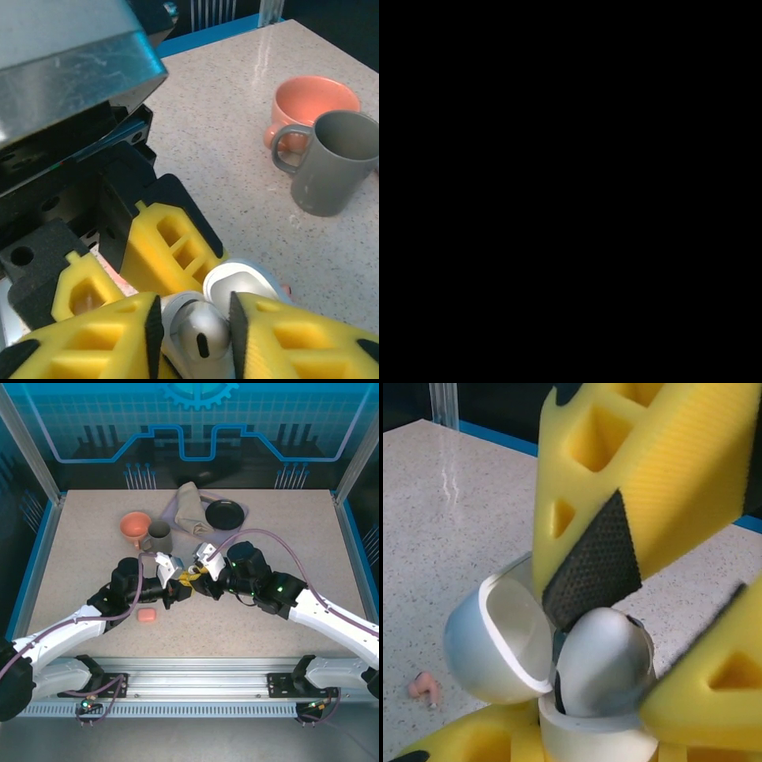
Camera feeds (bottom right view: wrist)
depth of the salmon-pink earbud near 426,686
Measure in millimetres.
315
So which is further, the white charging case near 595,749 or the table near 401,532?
table
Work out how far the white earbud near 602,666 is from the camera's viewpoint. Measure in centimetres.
6
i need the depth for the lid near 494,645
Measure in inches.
2
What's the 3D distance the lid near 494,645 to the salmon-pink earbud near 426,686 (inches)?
12
